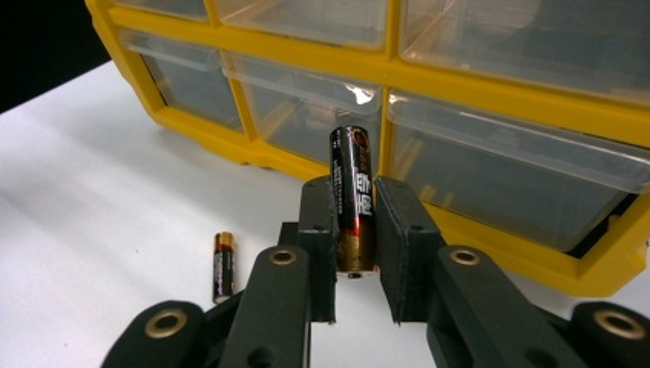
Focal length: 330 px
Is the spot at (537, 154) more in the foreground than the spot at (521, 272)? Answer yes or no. yes
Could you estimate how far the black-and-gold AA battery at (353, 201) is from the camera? roughly 8.8 cm
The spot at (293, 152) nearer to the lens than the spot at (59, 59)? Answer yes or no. yes
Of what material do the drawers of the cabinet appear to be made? The drawers appear to be made of clear plastic.
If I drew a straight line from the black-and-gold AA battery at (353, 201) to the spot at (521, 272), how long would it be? roughly 15.6 cm
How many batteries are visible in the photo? Two batteries.
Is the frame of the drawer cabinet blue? No, it is yellow.
